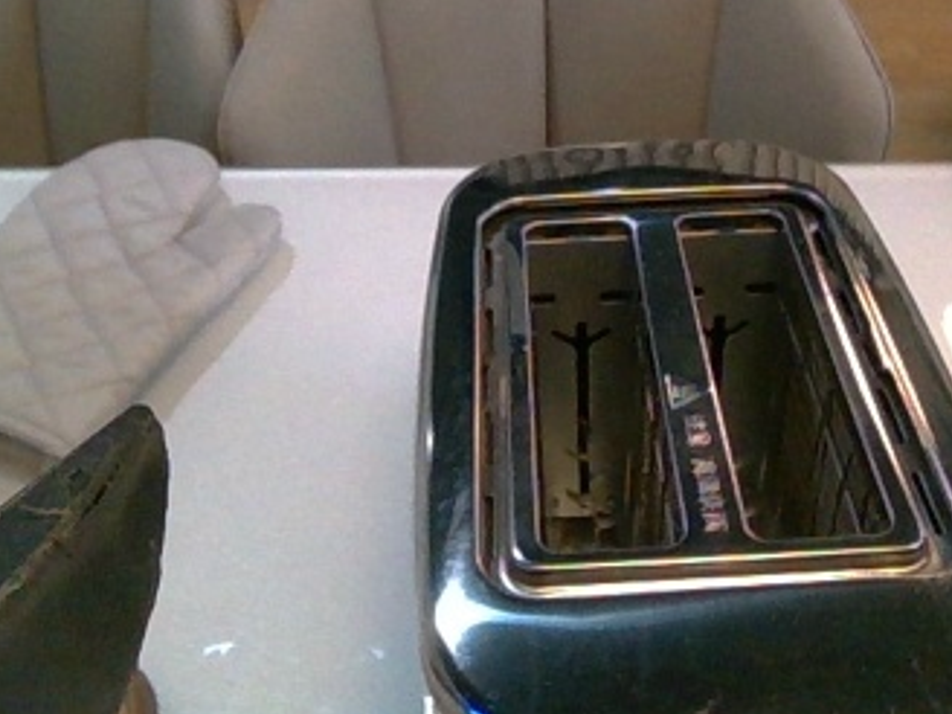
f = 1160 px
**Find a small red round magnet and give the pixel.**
not found

